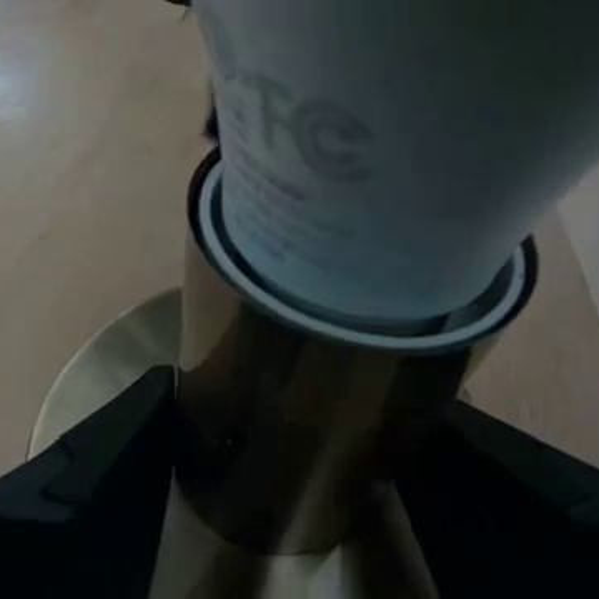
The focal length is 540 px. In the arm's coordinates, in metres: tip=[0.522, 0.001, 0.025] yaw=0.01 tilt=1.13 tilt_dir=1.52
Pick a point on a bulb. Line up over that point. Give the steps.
Bulb: pixel (425, 133)
Going straight down, the gripper lands at: (262, 452)
Offset right in the image ~ -0.001 m
Offset up in the image ~ -0.022 m, after correcting for the viewing angle (in raw pixels, the point is above the landing spot)
Image right, in the arm's axes = (cos(yaw), sin(yaw)) = (cos(0.01), sin(0.01)) = (1.000, 0.010)
Image up, in the arm's axes = (-sin(yaw), cos(yaw)) = (-0.010, 1.000)
Move = offset right * image right + offset up * image up = -0.001 * (1.000, 0.010) + (-0.022) * (-0.010, 1.000) = (-0.001, -0.022) m
Goal = tip + move = (0.522, 0.001) + (-0.001, -0.022) = (0.521, -0.021) m
Distance to move = sqrt((-0.001)**2 + (-0.022)**2) = 0.022 m
Lined up before moving (within 0.02 m)? 0.022 >= 0.02, so no
